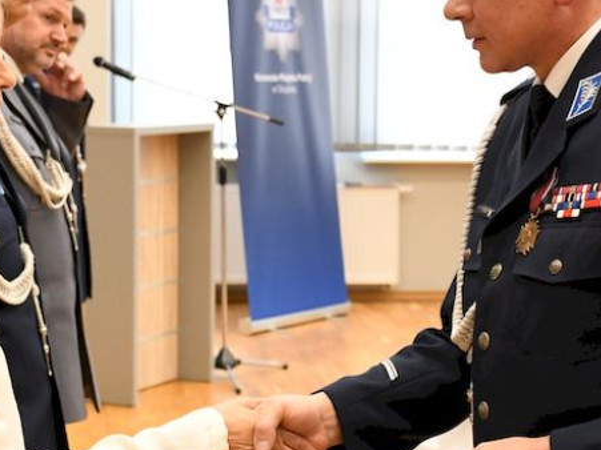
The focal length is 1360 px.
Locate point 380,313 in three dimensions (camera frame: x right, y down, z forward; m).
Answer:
(0.51, 0.56, 8.63)

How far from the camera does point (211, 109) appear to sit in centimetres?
877

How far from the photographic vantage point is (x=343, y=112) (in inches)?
356

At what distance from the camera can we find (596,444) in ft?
4.56

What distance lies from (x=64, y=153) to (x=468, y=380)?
1850 millimetres

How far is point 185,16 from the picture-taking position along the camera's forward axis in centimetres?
873

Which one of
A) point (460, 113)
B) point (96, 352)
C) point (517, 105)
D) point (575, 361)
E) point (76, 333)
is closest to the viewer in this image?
point (575, 361)

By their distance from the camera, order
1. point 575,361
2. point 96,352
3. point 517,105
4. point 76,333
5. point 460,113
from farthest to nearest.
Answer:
point 460,113 → point 96,352 → point 76,333 → point 517,105 → point 575,361

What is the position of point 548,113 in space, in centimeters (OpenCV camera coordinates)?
(30, -14, 164)

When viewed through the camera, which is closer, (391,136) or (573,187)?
(573,187)

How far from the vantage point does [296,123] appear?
7592 millimetres

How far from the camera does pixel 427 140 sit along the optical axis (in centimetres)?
905

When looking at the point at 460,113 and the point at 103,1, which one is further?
the point at 460,113

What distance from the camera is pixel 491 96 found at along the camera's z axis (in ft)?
29.7

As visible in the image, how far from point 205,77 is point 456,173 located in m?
1.79

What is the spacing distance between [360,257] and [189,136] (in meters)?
2.60

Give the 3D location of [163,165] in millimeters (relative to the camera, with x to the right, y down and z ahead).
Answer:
(-653, -283, 6497)

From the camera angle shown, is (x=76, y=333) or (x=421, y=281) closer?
(x=76, y=333)

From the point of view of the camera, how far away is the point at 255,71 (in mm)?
7297

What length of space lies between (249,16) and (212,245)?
1354mm

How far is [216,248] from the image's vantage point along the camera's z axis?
859 centimetres

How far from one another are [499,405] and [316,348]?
5.85 metres

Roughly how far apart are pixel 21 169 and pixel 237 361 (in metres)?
3.83
